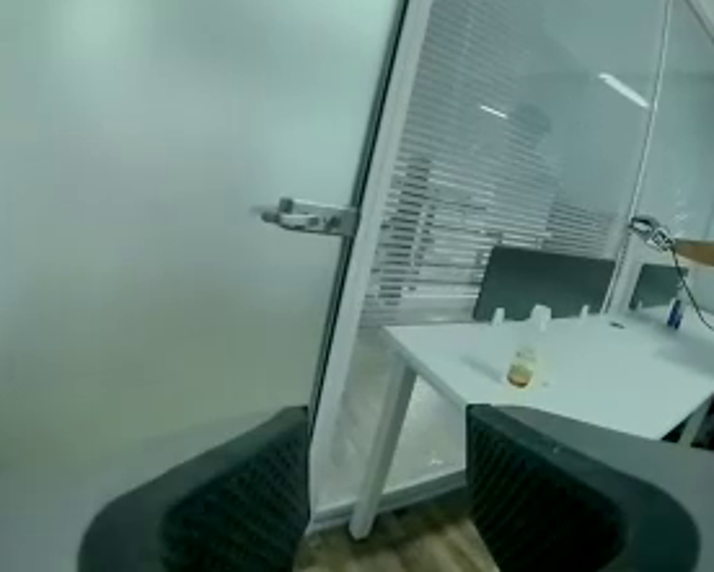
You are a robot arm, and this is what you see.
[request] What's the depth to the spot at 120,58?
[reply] About 21.9 inches.
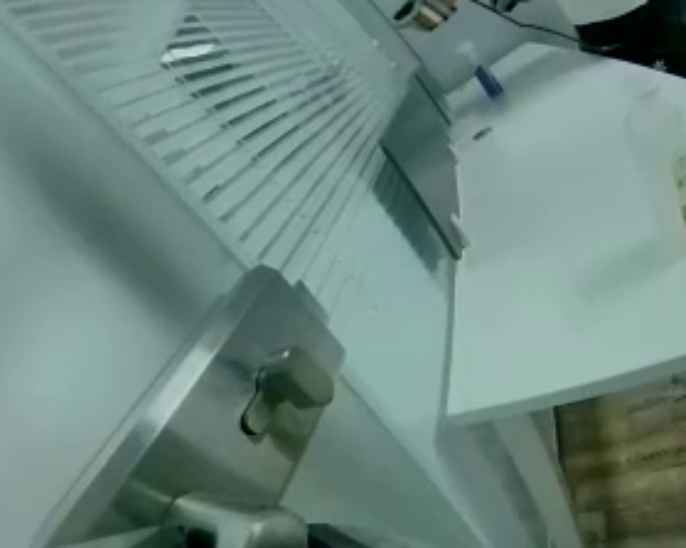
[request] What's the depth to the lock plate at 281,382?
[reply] About 5.2 inches.
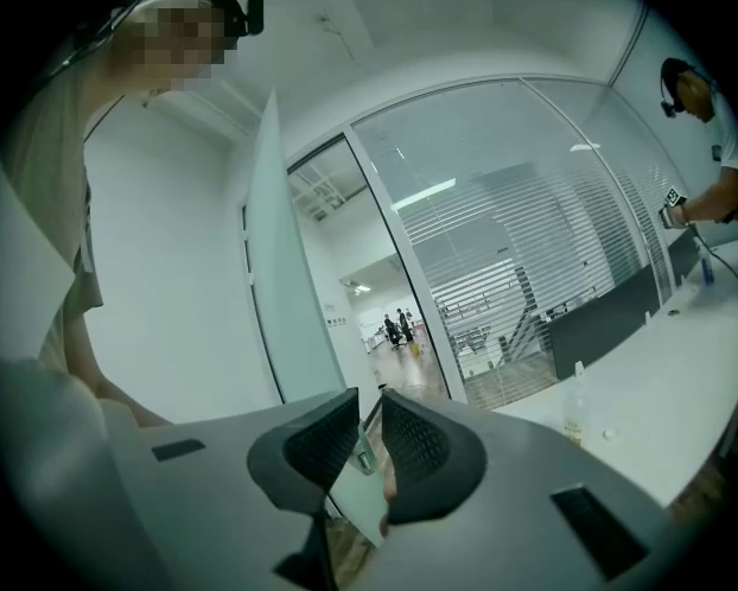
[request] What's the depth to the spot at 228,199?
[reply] About 42.0 inches.
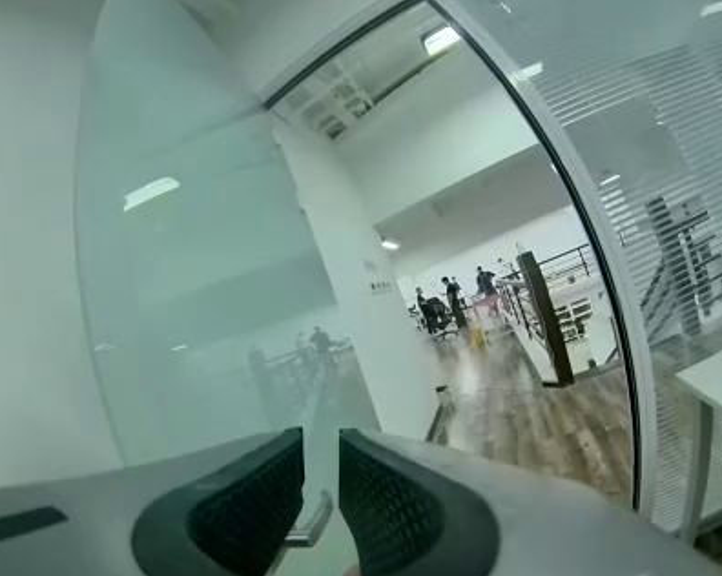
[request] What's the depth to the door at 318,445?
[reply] About 22.9 inches.
